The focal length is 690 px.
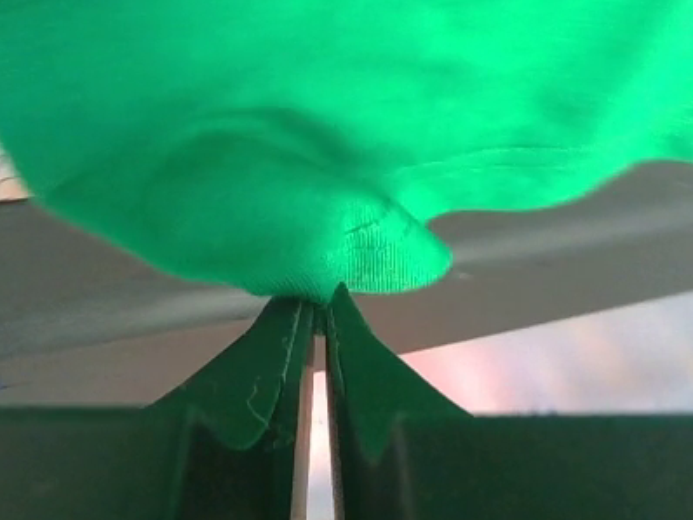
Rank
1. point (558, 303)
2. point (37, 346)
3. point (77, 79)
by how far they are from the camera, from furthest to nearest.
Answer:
point (558, 303) > point (37, 346) > point (77, 79)

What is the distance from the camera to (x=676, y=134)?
6.67 inches

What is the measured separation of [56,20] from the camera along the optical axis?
0.095 m

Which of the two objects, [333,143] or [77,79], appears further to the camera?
[333,143]

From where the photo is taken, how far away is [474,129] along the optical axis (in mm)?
155

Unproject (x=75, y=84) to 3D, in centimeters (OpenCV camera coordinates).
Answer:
(-4.3, -2.8, 10.4)

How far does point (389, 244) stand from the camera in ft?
0.507

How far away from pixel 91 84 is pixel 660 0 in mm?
106

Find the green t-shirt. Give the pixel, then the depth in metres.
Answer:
(352, 49), 0.122 metres

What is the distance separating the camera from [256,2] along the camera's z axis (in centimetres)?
10.4

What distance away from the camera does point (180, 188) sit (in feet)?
0.432

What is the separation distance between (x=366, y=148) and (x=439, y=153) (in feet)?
0.065

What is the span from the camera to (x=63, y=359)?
19.8 cm

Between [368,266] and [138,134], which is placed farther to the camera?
[368,266]

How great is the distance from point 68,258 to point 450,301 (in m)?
0.131

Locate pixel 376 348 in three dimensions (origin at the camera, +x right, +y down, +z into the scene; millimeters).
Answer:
(4, 13, 102)

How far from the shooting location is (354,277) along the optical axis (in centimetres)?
14.9

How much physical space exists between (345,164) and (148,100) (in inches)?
1.99
